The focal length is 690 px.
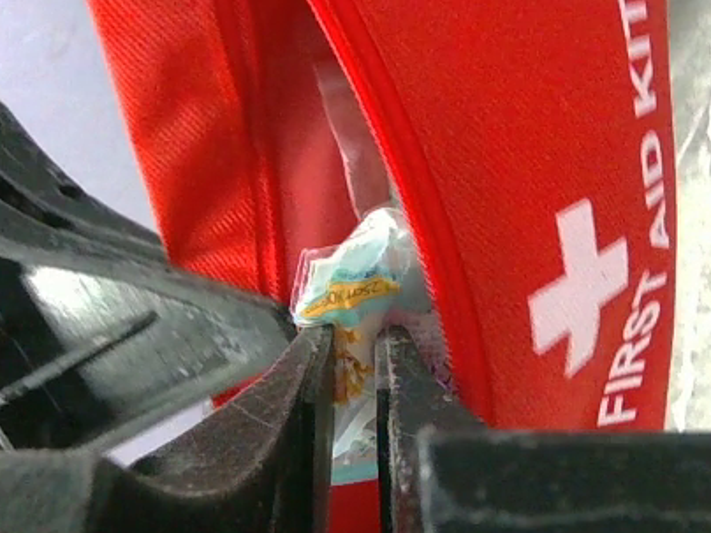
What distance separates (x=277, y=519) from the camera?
0.252 ft

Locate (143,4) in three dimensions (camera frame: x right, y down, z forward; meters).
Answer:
(-0.038, -0.047, 0.125)

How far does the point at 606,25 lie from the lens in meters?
0.143

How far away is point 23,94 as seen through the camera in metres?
0.602

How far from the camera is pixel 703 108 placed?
0.809ft

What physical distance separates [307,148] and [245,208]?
0.062 ft

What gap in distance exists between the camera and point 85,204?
0.618 feet

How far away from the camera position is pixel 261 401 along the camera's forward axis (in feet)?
0.331

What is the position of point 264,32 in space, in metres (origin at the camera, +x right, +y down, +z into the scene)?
(-0.018, -0.046, 0.137)

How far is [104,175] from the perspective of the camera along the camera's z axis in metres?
0.641

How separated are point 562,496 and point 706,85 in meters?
0.256

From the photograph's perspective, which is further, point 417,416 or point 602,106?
point 602,106

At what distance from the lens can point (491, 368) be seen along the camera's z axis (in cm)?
13.1

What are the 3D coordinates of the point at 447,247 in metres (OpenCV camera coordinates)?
(0.017, -0.003, 0.123)

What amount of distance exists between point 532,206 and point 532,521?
10.9cm

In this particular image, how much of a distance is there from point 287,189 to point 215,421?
0.069 meters

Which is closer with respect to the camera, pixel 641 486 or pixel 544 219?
pixel 641 486

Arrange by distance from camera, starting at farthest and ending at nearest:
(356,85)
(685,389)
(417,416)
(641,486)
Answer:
(685,389)
(356,85)
(417,416)
(641,486)

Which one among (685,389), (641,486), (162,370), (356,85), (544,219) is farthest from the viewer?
(685,389)

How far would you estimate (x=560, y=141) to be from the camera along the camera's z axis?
0.137 metres

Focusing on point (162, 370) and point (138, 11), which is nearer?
point (138, 11)

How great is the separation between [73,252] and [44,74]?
20.18 inches

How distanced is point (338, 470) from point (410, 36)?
0.090m
